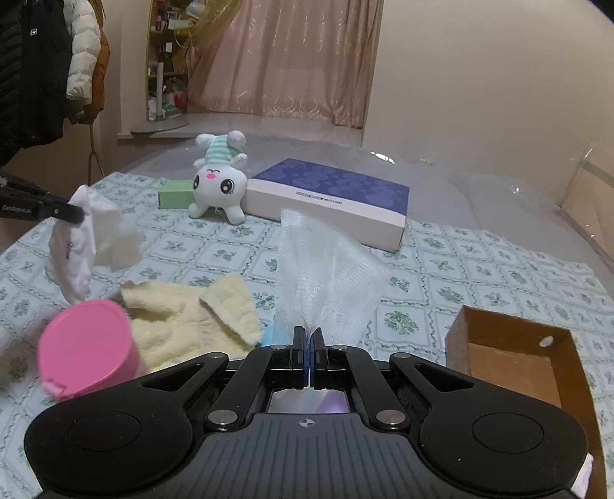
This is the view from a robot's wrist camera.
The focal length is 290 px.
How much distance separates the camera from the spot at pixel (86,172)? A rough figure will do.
Around 1.29 metres
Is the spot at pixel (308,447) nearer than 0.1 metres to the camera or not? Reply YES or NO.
YES
